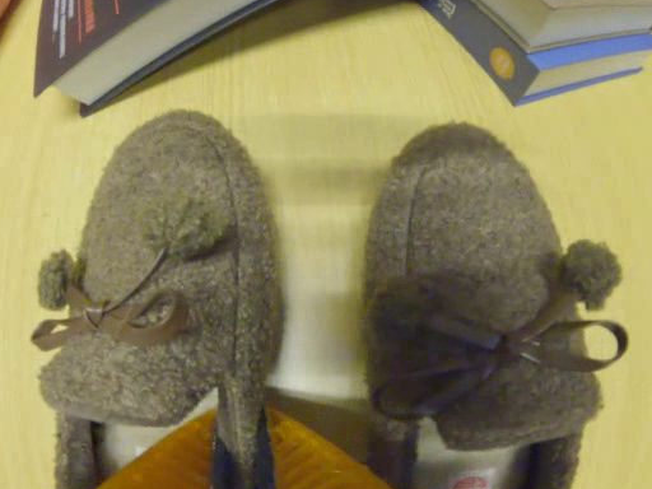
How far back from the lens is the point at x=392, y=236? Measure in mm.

152 mm.

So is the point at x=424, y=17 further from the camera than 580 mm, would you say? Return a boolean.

False

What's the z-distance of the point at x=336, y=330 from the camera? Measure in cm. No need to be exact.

18 cm.

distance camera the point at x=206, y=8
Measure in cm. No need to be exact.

17 cm.

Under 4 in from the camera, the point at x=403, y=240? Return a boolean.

False

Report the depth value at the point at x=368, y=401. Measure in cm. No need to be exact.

16 cm.

